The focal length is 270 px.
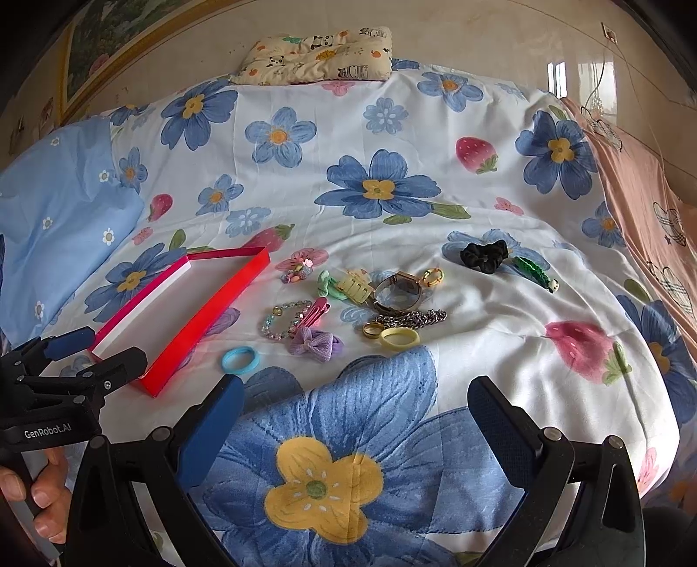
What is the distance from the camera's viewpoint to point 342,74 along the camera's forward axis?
522 mm

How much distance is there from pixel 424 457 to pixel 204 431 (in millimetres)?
145

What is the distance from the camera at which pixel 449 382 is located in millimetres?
202

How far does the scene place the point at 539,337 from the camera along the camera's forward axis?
228mm

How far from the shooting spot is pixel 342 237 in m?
0.44

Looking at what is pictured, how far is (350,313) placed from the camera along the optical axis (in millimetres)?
303

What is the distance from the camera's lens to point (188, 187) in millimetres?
629

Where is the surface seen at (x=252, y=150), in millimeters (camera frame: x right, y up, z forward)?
(-262, 381, 583)

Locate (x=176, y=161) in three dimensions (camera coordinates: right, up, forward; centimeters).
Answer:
(-52.1, 40.3, 58.9)

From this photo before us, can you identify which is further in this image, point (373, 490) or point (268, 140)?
point (268, 140)

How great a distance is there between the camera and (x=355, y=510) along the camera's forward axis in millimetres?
133

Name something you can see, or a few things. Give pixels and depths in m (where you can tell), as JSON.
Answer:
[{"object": "scrunchie", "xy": [483, 254], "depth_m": 0.344}, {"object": "watch", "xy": [397, 290], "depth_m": 0.328}, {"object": "bracelet", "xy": [283, 321]}, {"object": "bow", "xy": [316, 341], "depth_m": 0.236}]

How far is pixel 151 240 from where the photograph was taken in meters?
0.57

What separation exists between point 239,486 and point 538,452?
0.600ft

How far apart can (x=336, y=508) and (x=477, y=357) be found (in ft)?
0.55

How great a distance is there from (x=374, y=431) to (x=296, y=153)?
2.105ft

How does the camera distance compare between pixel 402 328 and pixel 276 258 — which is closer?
pixel 402 328

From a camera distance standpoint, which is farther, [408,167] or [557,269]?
[408,167]
